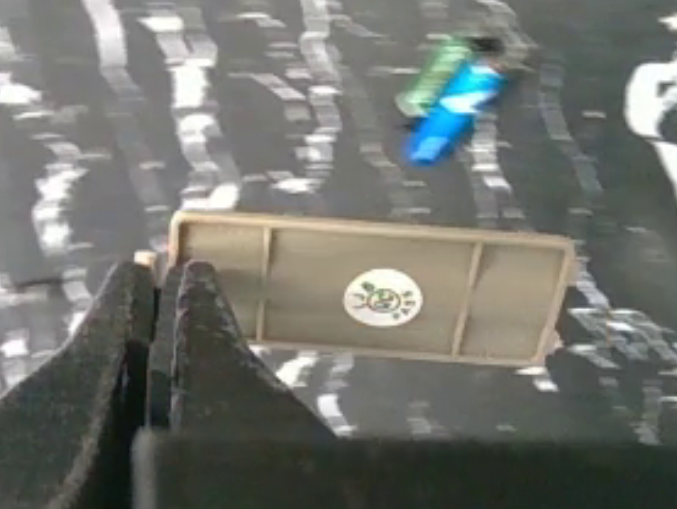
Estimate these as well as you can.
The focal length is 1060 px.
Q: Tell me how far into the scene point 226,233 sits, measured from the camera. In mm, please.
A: 147 millimetres
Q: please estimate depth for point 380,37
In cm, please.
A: 33.5 centimetres
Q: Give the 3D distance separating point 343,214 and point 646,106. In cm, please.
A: 12.2 centimetres
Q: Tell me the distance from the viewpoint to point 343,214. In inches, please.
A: 14.8 inches
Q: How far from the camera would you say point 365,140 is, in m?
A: 0.355 metres
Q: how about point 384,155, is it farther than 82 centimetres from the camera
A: no
